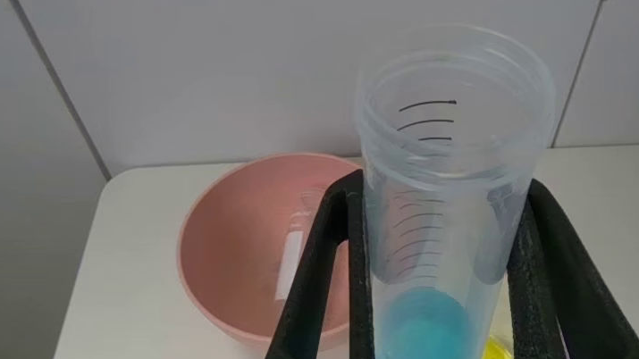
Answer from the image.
The spot at column 616, row 62 has a depth from the camera of 438 mm.
Going straight from the spot at column 377, row 0 to the spot at column 74, row 61 covers 223 mm.
The estimated depth of the spot at column 201, row 136 from the camera is 501 mm.
Going straight from the spot at column 201, row 136 to the spot at column 616, row 62 covers 343 mm.
The distance between the lens and the spot at column 377, row 0 is 402 mm.
In the real scene, the spot at column 355, row 54 and the spot at column 97, row 59 are separated by 186 mm, point to point.
When the spot at column 74, row 61 and the spot at column 46, row 259 are compared by camera distance, the farther is the spot at column 46, row 259.
